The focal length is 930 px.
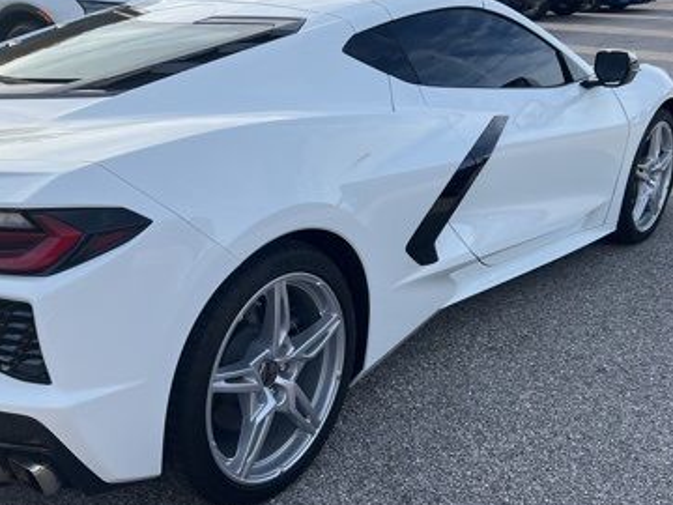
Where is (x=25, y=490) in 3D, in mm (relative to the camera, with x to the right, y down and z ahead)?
(-952, 729, 2784)

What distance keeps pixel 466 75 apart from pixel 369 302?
1.14 m

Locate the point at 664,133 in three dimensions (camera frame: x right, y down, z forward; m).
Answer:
(1.81, -0.66, 5.28)

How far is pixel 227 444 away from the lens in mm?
2710

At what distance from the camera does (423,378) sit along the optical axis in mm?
3596

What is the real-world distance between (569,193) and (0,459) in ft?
9.48

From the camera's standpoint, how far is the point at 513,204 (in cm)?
380

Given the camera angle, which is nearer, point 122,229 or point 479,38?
point 122,229

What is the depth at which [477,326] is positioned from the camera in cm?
408

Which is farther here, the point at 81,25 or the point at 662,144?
the point at 662,144

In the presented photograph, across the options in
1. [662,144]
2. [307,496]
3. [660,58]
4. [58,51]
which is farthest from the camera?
[660,58]

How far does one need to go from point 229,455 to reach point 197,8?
1.79 m

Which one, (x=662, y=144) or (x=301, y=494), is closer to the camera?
(x=301, y=494)

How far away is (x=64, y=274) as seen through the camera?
2.09 meters

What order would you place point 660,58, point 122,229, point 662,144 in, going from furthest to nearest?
1. point 660,58
2. point 662,144
3. point 122,229

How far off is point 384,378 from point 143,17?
1.70 meters

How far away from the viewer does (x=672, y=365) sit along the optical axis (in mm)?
3772

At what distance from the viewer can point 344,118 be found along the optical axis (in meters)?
2.93

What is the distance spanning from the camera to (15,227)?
6.86 ft

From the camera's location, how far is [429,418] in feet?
10.8

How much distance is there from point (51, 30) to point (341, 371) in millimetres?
1949

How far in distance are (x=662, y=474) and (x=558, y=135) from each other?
5.17ft

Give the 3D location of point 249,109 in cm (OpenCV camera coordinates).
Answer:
(-26, -43, 276)
